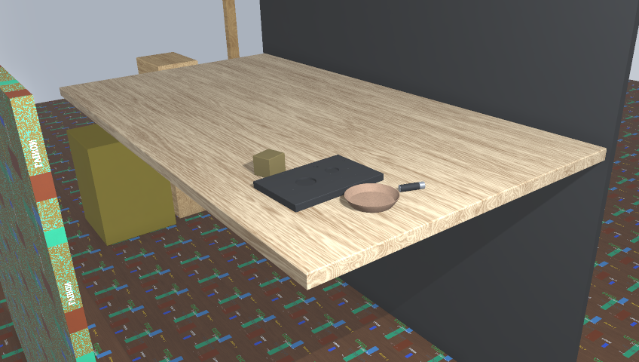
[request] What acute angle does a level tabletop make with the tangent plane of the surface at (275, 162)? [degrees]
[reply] 89
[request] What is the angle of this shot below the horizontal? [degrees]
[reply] 24
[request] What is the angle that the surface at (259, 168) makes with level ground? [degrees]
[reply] 90
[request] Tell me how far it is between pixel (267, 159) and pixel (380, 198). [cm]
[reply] 25
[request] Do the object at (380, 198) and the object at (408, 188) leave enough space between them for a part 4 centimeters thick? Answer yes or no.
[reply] no
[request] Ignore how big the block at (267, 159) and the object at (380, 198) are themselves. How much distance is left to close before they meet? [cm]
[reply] 18
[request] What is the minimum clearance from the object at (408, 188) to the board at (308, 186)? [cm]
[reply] 5
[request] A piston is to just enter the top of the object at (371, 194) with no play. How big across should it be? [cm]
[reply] 10
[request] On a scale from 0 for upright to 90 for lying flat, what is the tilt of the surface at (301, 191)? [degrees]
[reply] 90
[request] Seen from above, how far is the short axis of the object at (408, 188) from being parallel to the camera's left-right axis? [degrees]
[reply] 76
